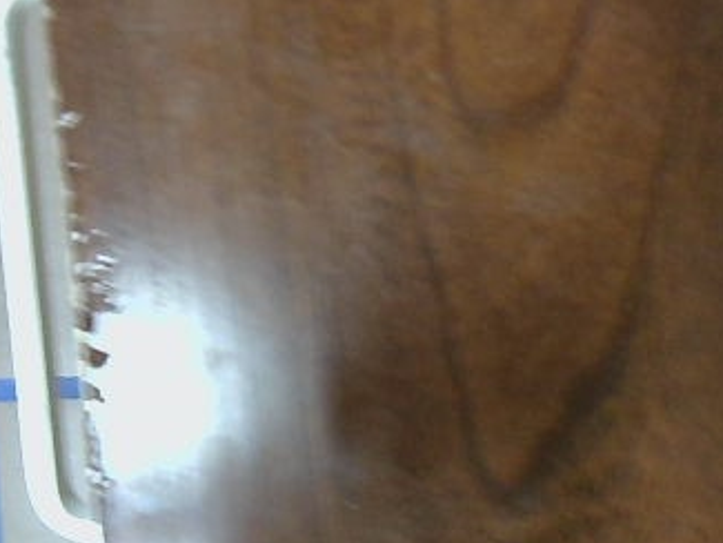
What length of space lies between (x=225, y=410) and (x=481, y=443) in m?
0.063

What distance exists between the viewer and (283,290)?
24.9cm

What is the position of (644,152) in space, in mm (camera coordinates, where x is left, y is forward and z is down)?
(-67, 243, -28)

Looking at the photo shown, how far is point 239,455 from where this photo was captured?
252mm

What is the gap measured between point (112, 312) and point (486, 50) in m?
0.108

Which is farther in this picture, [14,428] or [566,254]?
[14,428]

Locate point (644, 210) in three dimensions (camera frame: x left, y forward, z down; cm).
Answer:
(-6.7, 24.4, -1.5)

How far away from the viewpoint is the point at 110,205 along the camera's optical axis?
0.249 meters

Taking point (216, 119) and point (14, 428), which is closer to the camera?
point (216, 119)

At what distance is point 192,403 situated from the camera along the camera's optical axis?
0.824ft

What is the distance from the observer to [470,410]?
249 millimetres

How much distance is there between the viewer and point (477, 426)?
0.817 ft

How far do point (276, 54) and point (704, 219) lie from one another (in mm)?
108

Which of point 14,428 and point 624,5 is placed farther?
point 14,428

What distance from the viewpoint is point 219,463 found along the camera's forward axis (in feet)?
0.827

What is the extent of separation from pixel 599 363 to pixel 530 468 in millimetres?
31

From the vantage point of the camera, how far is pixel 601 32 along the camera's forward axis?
0.794 ft

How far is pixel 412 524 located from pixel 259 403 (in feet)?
0.158

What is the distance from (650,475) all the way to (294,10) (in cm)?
14.0

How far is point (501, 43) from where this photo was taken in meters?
0.243

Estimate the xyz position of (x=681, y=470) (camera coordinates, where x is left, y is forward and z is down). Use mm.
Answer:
(-79, 248, 49)
